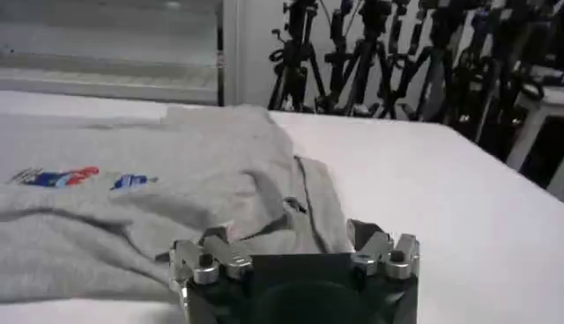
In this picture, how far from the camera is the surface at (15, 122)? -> 424 mm
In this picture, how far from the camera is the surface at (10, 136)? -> 381 mm
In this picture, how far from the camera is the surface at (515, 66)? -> 1107 mm
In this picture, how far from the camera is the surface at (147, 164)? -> 344 mm
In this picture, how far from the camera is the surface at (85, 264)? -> 204 mm
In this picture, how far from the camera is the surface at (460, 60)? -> 976 mm
